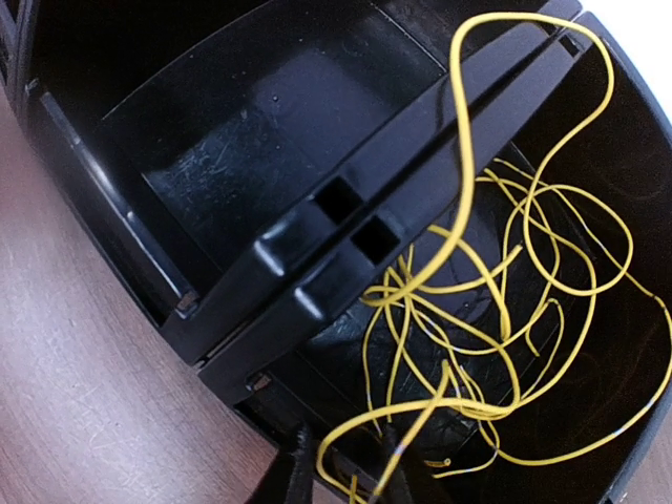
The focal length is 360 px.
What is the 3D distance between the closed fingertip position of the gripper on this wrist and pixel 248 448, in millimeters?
61

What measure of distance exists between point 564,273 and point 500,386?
6.8 cm

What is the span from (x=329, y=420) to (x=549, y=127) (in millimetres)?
155

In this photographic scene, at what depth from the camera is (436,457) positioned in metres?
0.139

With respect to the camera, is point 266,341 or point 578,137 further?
point 578,137

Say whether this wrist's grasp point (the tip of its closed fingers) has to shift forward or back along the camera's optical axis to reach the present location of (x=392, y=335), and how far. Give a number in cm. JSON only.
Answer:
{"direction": "forward", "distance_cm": 4.9}

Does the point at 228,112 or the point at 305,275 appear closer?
the point at 305,275

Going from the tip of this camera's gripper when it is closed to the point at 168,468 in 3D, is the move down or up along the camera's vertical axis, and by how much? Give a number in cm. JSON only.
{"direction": "down", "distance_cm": 4.0}

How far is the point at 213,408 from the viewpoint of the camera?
12.8cm

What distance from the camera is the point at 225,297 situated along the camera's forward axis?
68 millimetres

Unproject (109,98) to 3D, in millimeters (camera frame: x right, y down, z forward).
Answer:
(-102, -67, 125)

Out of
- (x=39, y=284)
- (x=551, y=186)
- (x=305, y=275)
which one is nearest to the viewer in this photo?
(x=305, y=275)

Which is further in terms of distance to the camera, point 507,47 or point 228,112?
point 228,112

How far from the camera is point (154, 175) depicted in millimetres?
131

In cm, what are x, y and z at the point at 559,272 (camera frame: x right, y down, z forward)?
(11.3, 1.2, 16.0)

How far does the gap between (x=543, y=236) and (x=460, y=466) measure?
118mm

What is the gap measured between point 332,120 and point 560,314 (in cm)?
14.7

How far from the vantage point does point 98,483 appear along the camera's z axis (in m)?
0.113

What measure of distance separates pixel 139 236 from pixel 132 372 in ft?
0.264

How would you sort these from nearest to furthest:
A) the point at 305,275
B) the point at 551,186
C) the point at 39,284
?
the point at 305,275
the point at 39,284
the point at 551,186

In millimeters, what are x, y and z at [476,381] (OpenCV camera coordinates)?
(61, 60, 146)

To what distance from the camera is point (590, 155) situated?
132 mm

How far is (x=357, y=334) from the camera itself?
138mm

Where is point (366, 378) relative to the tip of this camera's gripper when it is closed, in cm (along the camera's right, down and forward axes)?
(0.9, -0.3, 4.5)

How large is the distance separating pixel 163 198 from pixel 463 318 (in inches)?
5.35

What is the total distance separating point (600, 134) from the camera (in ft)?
0.398

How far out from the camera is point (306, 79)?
147mm
